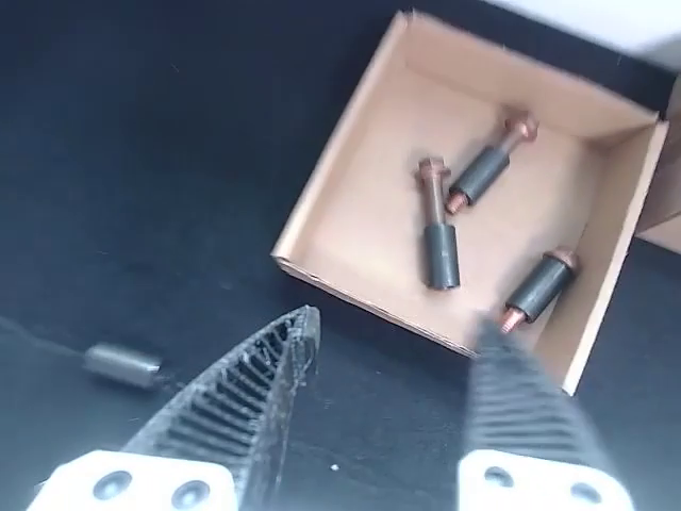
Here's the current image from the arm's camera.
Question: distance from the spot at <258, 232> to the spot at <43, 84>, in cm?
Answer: 15.5 centimetres

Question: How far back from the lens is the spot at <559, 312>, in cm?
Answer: 25.2 centimetres

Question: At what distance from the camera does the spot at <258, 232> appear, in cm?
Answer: 27.1 centimetres

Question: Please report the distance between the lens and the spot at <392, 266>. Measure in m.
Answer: 0.266 metres

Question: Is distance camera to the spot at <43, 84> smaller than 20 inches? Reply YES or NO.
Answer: YES

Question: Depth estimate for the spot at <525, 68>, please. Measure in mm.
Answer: 256 millimetres

